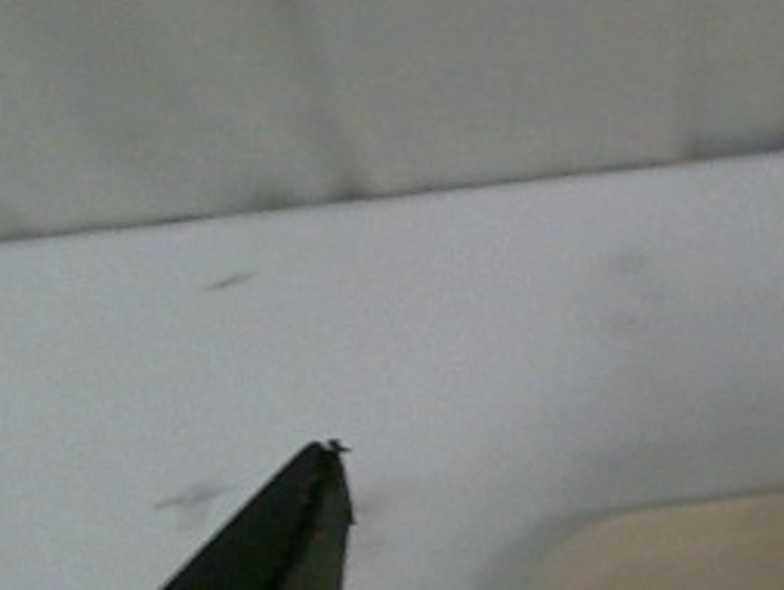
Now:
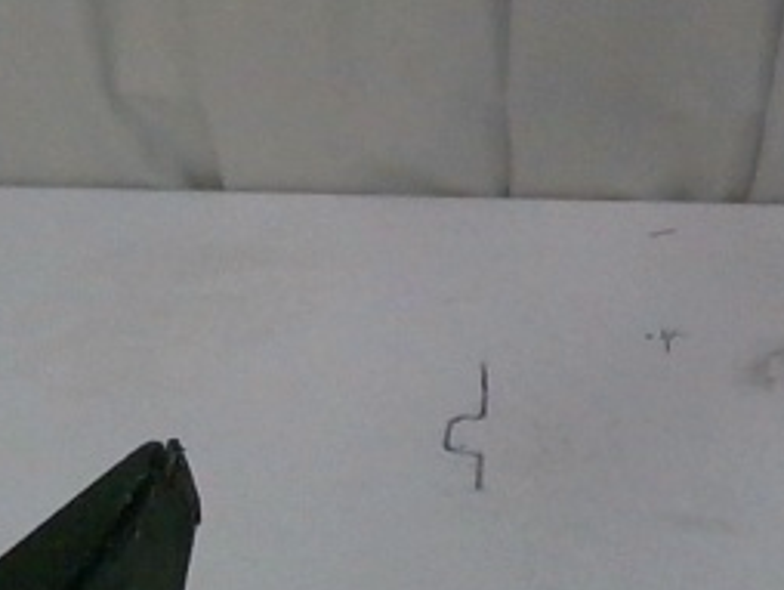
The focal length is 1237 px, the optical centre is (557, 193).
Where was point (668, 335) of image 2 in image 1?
[201, 488]
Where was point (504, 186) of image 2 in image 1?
[10, 228]
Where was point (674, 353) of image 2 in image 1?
[203, 526]
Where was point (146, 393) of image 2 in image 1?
out of view
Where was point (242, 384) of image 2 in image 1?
out of view
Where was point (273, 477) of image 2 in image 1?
out of view
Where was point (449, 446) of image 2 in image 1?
out of view
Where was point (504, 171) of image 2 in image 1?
out of view
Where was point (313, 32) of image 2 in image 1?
out of view
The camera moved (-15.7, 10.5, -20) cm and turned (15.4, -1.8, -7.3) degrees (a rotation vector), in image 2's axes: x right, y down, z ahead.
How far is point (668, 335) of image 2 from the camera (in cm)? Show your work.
In image 1: (201, 488)
Lens distortion: small
With the camera's turn undone = (201, 488) rotated by (-15.4, 1.8, 7.3) degrees = (148, 815)
Disparity in x = 148 - 668 = -520 px
Pixels from centre = 148 - 557 = -409 px
Depth = (focal length * move right - pixels from centre * move ahead) / disparity = (1237 * (-15.7) - (-409) * (-20)) / (-520) = (-19420.9 - 8180) / (-520) = -27600.9 / (-520) = 53.1 cm
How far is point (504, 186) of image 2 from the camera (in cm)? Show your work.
In image 1: (10, 228)
Lens distortion: small
With the camera's turn undone = (10, 228) rotated by (-15.4, 1.8, 7.3) degrees = (15, 497)
Disparity in x = 15 - 504 = -489 px
Pixels from centre = 15 - 557 = -542 px
Depth = (focal length * move right - pixels from centre * move ahead) / disparity = (1237 * (-15.7) - (-542) * (-20)) / (-489) = (-19420.9 - 10840) / (-489) = -30260.9 / (-489) = 61.9 cm
